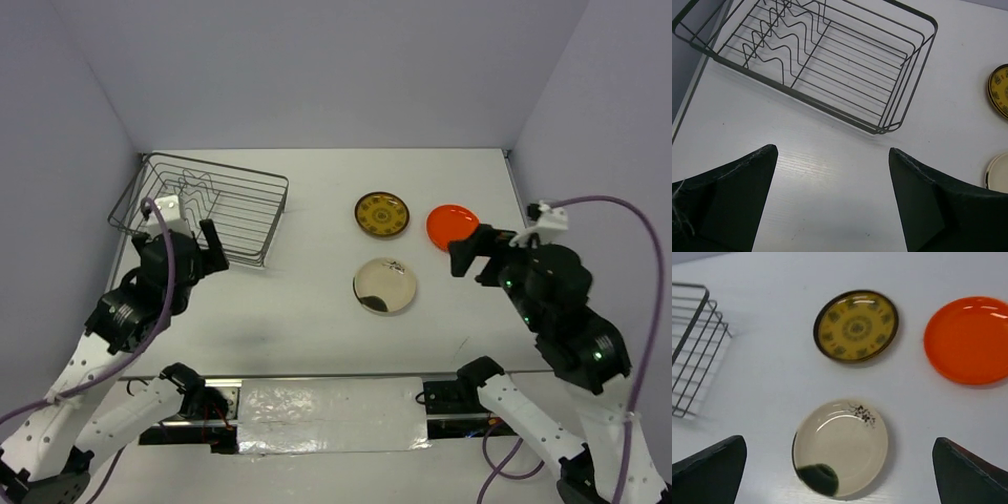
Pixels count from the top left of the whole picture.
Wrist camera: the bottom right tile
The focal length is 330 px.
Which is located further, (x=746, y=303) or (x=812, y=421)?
(x=746, y=303)

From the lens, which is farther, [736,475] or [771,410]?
[771,410]

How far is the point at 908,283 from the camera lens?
601 millimetres

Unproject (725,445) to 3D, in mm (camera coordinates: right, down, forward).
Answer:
(-45, 27, 129)

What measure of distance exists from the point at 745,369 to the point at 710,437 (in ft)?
0.460

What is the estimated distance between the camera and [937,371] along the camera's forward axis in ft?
1.664

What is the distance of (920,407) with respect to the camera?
492 mm

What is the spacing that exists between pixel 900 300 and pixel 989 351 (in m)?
0.182

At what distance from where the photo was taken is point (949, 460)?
0.121 meters

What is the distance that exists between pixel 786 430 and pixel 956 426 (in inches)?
10.67

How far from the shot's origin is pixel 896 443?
18.92 inches

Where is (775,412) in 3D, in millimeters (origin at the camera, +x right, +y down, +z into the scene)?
(-111, 61, 570)

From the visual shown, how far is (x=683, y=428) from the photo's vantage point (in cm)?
61.8

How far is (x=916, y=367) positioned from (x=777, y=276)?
376mm

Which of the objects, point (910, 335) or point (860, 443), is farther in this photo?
point (910, 335)

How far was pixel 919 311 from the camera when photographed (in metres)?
0.568

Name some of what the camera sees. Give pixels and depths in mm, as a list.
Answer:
- dark blotch (819, 478): 488 mm

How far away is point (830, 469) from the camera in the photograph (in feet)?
1.613
